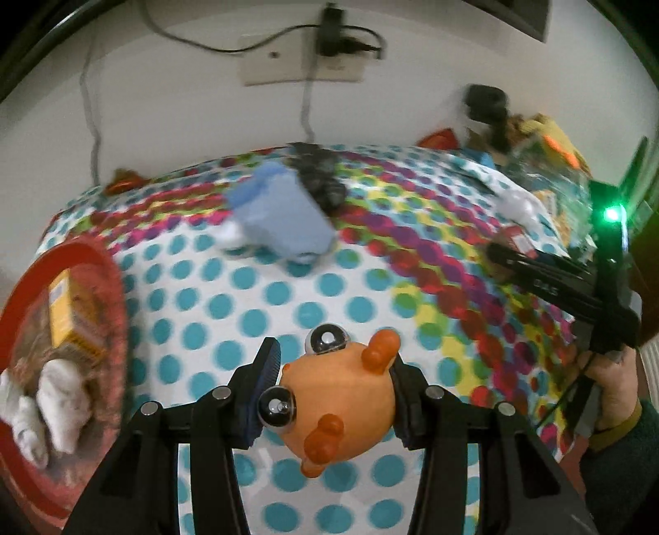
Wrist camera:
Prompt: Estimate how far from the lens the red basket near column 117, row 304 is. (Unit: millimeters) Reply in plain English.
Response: The red basket near column 117, row 304 lies at roughly 151 mm from the camera.

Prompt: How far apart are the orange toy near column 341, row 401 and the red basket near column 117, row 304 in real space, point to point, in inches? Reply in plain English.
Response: Between the orange toy near column 341, row 401 and the red basket near column 117, row 304, the distance is 7.5 in.

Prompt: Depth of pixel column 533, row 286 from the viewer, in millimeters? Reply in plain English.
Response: Pixel column 533, row 286 sits 149 mm from the camera.

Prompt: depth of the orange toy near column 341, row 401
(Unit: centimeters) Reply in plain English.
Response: Along the camera's viewing axis, the orange toy near column 341, row 401 is 7.2 cm out.

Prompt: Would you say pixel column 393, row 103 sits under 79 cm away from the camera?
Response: yes

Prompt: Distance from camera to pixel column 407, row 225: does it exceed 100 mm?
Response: yes

